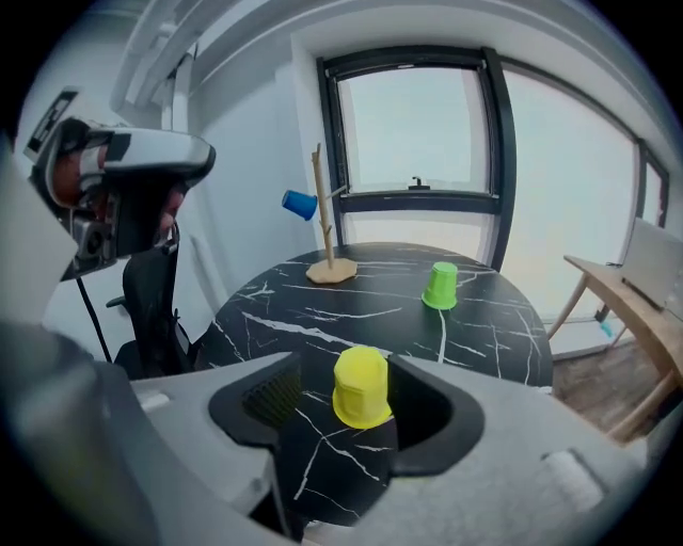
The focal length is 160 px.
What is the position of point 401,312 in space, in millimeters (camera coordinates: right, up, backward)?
(116, -79, -305)

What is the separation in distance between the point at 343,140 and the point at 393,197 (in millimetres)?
422

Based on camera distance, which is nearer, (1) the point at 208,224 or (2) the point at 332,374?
(2) the point at 332,374

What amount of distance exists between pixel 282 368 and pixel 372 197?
2.949 ft

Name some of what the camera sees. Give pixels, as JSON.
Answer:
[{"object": "yellow cup", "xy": [362, 387]}]

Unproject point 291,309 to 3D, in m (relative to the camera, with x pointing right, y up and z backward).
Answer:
(-0.115, -0.082, -0.346)

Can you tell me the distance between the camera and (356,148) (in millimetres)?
780

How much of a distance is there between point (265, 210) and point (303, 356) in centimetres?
75.2

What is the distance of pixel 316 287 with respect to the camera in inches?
16.76

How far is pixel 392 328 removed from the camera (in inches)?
10.74

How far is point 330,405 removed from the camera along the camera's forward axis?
163 mm

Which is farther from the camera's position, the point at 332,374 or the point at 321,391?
the point at 332,374

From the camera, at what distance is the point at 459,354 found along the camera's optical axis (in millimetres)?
201

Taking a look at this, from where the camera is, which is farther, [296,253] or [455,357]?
[296,253]

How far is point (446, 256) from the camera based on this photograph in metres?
0.515

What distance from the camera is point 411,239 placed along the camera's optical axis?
0.908 m

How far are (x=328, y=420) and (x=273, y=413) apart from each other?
0.131 metres

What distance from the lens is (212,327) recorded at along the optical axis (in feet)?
0.983
